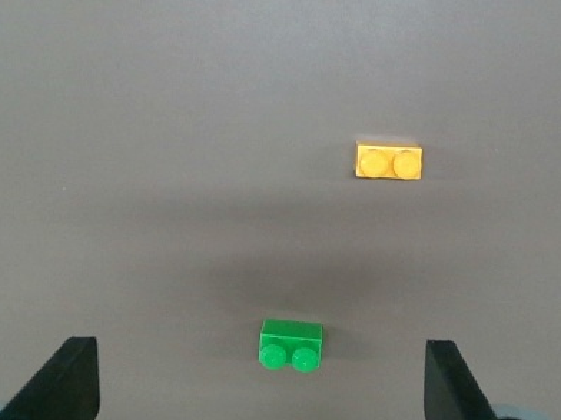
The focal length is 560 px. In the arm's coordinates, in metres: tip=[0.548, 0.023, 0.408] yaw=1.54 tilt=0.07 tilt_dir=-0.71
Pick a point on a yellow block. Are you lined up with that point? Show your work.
Yellow block: pixel (398, 162)
Where the gripper would land: (306, 146)
Gap right in the picture: about 0.088 m
Gap up in the picture: about -0.009 m
Picture right, in the arm's axes = (cos(yaw), sin(yaw)) = (cos(1.54), sin(1.54)) = (0.031, 1.000)
Picture up, in the arm's axes = (-sin(yaw), cos(yaw)) = (-1.000, 0.031)
Move = gap right * picture right + gap up * picture up = 0.088 * (0.031, 1.000) + (-0.009) * (-1.000, 0.031) = (0.012, 0.088) m
Target = tip + move = (0.548, 0.023) + (0.012, 0.088) = (0.560, 0.111) m
Length of the move = sqrt(0.012^2 + 0.088^2) = 0.089 m
Lined up (within 0.02 m)? 0.089 >= 0.02, so no
